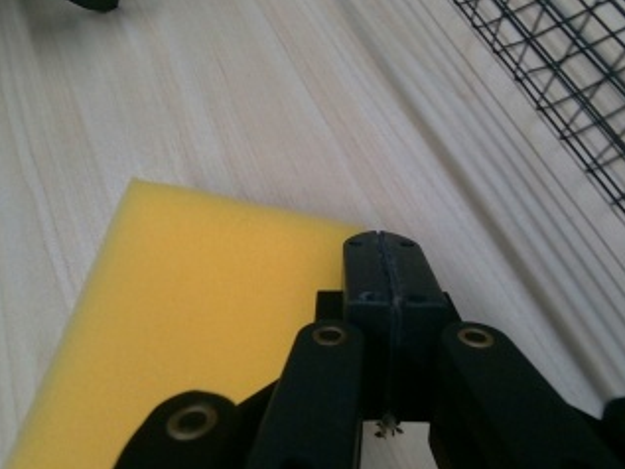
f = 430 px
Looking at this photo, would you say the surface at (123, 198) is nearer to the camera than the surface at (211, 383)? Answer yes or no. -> no
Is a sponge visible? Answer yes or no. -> yes
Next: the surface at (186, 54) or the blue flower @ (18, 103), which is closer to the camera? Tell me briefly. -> I can't find the blue flower in this picture.
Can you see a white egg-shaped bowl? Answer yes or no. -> no
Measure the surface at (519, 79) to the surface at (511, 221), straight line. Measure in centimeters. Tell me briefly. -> Roughly 5.3 centimeters in a straight line.
